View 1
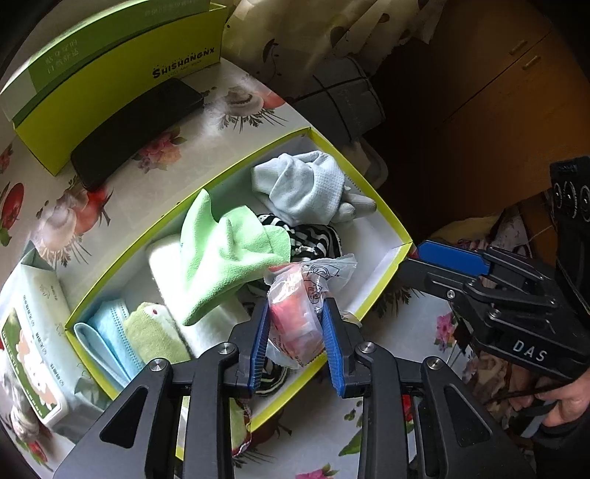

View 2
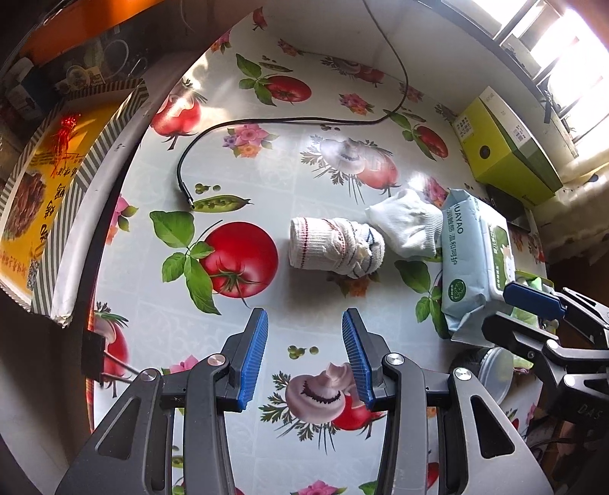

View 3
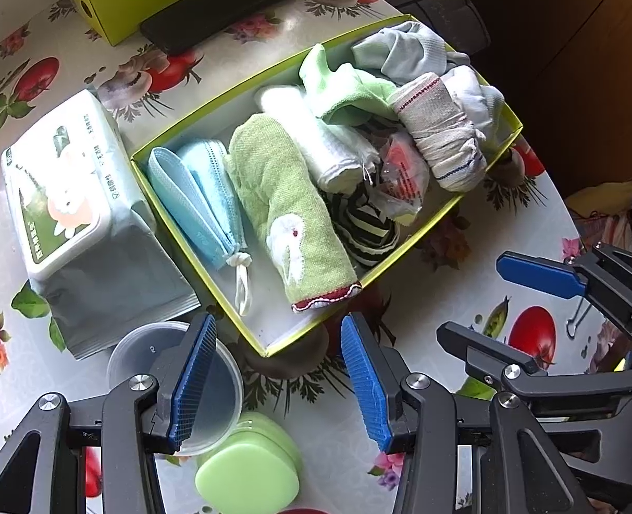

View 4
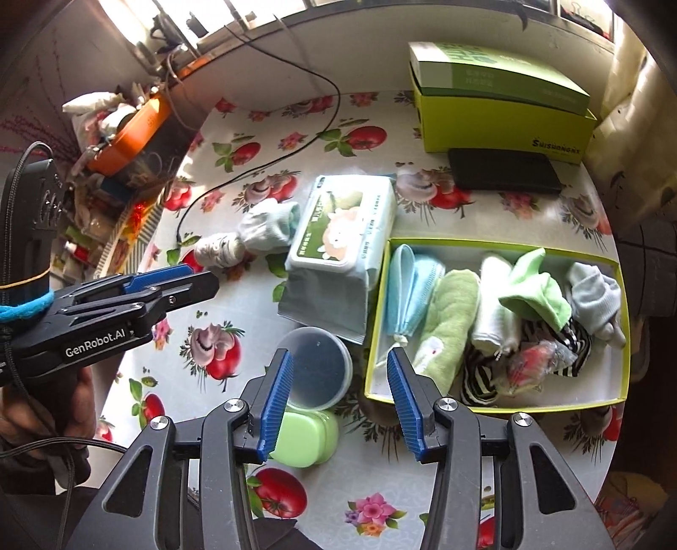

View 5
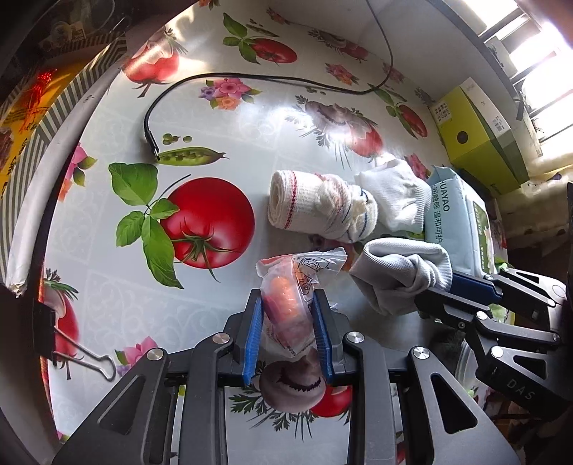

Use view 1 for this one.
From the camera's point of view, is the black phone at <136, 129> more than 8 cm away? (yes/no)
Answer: yes
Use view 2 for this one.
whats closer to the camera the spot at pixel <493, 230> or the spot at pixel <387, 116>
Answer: The spot at pixel <493, 230> is the nearer one.
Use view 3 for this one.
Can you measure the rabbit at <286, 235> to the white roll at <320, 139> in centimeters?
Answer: It's about 6.1 cm.
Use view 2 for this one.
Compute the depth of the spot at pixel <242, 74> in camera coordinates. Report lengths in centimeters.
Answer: Roughly 24.5 cm from the viewpoint.
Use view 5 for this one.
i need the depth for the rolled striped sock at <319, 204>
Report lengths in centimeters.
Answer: 13.3 cm or so.
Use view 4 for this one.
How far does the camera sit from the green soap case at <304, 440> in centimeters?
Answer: Maybe 17.9 cm.
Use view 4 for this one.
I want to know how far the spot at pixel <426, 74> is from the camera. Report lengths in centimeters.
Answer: Roughly 20.9 cm from the viewpoint.
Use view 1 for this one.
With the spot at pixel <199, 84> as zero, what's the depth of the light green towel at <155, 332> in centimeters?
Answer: That's about -11.1 cm.
